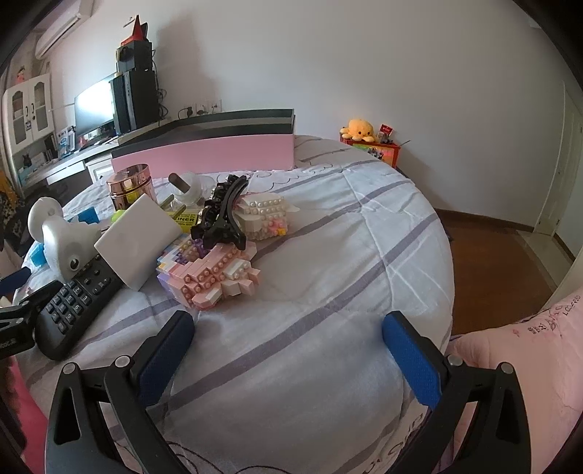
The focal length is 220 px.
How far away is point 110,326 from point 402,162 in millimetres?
1637

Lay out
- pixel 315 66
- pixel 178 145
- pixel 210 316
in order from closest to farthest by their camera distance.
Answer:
pixel 210 316, pixel 178 145, pixel 315 66

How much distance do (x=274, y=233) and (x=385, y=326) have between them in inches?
3.39

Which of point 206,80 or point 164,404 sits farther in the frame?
point 206,80

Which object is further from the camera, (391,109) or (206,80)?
(391,109)

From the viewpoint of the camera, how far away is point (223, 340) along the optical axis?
0.311 ft

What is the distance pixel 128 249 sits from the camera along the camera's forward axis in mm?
108

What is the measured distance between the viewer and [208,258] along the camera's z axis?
109 millimetres

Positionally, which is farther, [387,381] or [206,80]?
[206,80]

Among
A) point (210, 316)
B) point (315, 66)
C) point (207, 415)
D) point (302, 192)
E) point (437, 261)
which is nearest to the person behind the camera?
point (207, 415)

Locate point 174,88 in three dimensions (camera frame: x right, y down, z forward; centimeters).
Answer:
(-71.2, -102.4, 101.5)

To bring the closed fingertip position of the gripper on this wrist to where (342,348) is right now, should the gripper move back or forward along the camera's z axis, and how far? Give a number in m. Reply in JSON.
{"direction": "back", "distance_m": 0.038}

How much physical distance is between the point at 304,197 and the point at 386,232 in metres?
0.081

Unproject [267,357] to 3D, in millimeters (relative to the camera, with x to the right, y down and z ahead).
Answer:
(-8, 46, 89)

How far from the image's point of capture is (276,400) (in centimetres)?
7.4

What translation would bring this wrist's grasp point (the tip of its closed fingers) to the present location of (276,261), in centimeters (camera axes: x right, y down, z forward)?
(-0.7, -2.9, 0.7)

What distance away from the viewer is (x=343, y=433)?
2.54 inches

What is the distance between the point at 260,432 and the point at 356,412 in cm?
3.9

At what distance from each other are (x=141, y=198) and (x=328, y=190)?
16.6 centimetres

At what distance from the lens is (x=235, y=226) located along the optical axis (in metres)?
0.117

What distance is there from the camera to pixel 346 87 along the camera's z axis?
103.6 cm

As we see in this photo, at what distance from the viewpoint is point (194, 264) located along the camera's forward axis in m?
0.107

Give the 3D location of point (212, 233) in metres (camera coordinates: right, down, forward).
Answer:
(-0.038, -0.008, 0.111)

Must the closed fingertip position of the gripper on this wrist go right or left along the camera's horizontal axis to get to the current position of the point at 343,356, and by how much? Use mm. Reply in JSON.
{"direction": "right", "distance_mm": 24}

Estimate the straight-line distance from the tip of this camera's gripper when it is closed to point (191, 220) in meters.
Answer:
0.086

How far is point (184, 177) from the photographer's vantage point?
0.145 meters

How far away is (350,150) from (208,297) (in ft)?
1.088
